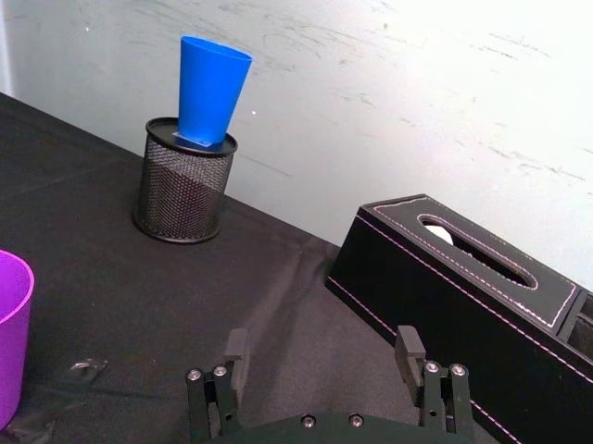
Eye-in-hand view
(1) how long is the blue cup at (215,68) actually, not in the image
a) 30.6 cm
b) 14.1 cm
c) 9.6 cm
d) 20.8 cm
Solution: c) 9.6 cm
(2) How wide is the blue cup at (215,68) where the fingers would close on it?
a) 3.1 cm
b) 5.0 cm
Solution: b) 5.0 cm
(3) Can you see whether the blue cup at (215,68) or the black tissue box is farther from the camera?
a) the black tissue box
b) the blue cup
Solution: b) the blue cup
